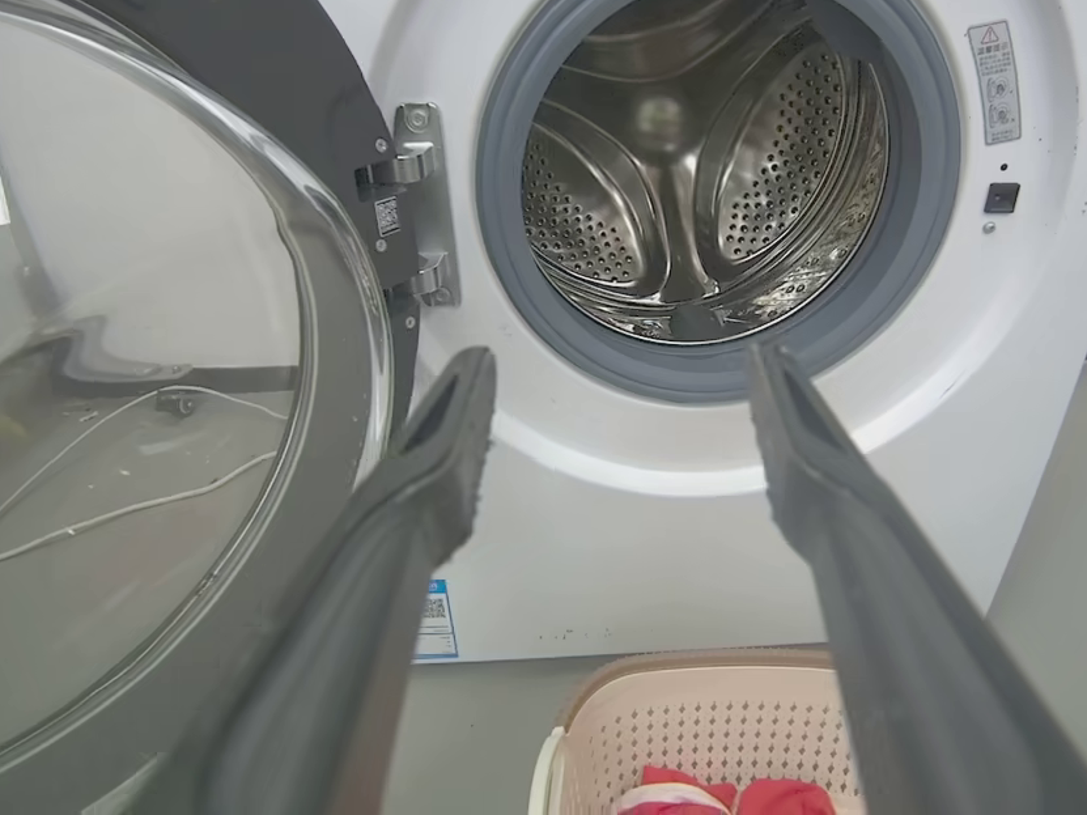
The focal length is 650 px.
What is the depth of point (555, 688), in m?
0.626
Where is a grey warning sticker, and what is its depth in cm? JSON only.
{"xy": [989, 38], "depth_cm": 41.3}
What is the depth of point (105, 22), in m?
0.234
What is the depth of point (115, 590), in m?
0.284
